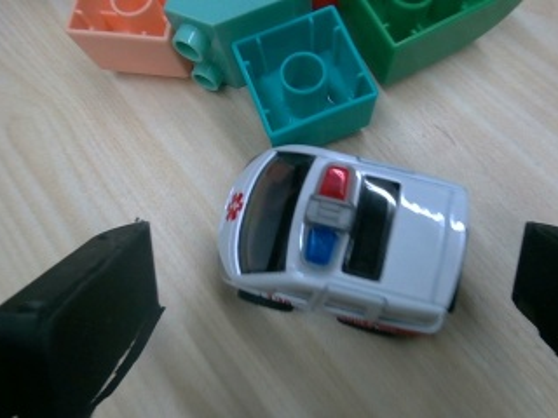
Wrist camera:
Q1. Is the white toy ambulance at (342, 239) further away from the camera than the teal brick at (307, 79)?
A1. No.

Q2. The pink brick at (122, 30) is how far from the camera? Measure in mm.
A2. 116 millimeters.

Q3. depth from camera for the surface at (436, 30)
Measure in mm.
A3. 100 millimeters.

Q4. how far is it the green brick at (421, 26) to the white toy ambulance at (342, 239)
Measure in mm.
A4. 73 millimeters.

Q5. Tell me how far into the scene the green brick at (421, 26) sits, measured from the camera. Measure in mm.
A5. 107 millimeters.

Q6. how far is it the teal brick at (307, 79) to the pink brick at (122, 30)
Measure in mm.
A6. 58 millimeters.

